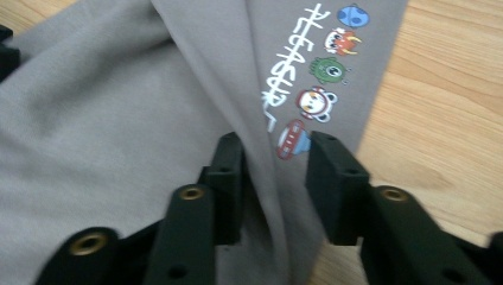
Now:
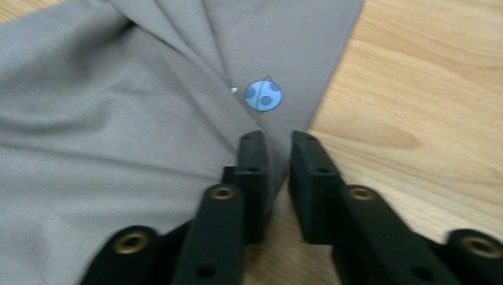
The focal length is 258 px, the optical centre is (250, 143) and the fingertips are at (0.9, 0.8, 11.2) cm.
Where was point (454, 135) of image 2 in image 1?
[486, 175]
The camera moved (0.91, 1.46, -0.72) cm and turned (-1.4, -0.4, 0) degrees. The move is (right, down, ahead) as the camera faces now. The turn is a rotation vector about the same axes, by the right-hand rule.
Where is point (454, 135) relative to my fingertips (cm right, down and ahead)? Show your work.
Match in image 1: (486, 175)
Lens distortion: small
Corrected for the turn = (486, 175) rotated by (1.4, 0.4, 0) degrees = (489, 169)
Shift in x = 489 − 454 = 35 px
Pixels from centre = 489 − 250 = 239 px
Depth = (focal length × move right − pixels from centre × move ahead) ÷ shift = (258 × 0.91 − 239 × (-0.72)) ÷ 35 = (234.78 − (-172.08)) ÷ 35 = 406.86 ÷ 35 = 11.6 cm
Right of the camera = (x − centre x) × depth ÷ focal length = (454 − 250) × 11.6 ÷ 258 = 9.2 cm
Down from the camera = (y − centre y) × depth ÷ focal length = (135 − 143) × 11.6 ÷ 258 = -0.4 cm
Offset = (right, down, depth) − fingertips = (9.2, -0.4, 11.6) − (0.9, 0.8, 11.2) = (8.3, -1.2, 0.4) cm
Is that point where the fingertips would close? no
